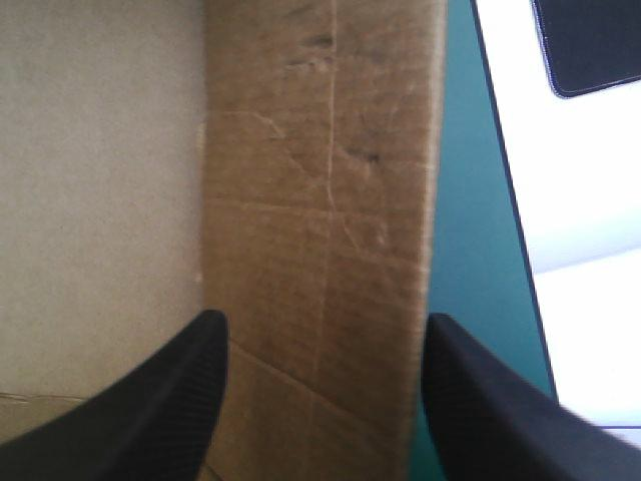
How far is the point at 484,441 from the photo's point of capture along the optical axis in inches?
3.25

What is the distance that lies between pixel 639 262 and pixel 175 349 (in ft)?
0.768

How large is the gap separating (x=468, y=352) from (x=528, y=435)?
0.027m

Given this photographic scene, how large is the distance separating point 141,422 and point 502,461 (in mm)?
54

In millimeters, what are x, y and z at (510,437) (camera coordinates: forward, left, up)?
(72, -28, -32)

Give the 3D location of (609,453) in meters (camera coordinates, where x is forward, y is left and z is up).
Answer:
(0.067, -0.039, -0.032)

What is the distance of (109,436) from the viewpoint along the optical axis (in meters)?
0.068

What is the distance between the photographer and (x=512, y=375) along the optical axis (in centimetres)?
9.0

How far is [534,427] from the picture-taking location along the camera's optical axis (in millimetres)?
74

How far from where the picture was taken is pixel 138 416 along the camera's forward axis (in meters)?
0.075

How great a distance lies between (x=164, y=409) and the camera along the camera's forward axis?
3.10 inches

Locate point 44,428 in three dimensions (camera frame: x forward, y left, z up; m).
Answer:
(0.071, 0.039, -0.030)

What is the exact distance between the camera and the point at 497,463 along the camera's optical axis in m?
0.076

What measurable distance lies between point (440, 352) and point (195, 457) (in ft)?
0.177

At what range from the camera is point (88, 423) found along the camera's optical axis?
0.072 metres

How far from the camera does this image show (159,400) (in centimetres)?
7.9
